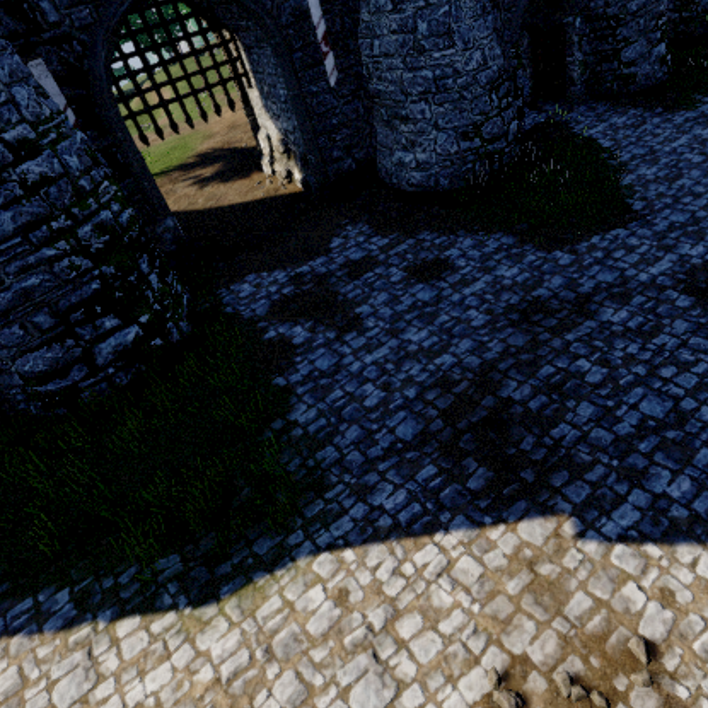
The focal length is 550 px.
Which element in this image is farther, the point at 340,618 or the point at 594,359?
the point at 594,359

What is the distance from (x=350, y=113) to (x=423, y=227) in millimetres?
5674

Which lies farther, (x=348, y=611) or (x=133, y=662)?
(x=133, y=662)

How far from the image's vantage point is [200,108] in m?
17.6

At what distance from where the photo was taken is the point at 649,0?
53.9 feet

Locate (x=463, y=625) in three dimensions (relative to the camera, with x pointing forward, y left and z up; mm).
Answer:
(6656, -1341, -3189)

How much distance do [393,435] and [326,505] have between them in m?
1.60

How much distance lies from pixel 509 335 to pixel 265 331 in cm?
553

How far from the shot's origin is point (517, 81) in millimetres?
15940

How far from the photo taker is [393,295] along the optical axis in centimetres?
1244

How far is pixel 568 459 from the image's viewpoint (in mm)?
7785

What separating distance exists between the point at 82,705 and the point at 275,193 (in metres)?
15.4

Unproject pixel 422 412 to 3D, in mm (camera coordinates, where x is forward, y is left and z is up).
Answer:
(9510, -1237, -970)

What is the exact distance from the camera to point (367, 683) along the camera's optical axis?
6534 mm

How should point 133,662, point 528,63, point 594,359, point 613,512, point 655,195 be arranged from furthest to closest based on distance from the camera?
1. point 528,63
2. point 655,195
3. point 594,359
4. point 133,662
5. point 613,512

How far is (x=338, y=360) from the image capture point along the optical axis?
445 inches

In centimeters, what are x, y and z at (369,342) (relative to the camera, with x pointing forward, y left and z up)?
(1148, -39, 29)

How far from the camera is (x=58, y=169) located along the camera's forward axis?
1052 cm

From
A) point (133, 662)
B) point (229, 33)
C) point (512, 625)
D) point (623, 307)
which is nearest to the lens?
point (512, 625)

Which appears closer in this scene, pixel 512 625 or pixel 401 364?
pixel 512 625

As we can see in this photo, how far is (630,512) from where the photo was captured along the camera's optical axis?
6952 millimetres

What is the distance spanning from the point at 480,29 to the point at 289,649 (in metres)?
14.2

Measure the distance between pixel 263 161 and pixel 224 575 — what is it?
15982 millimetres
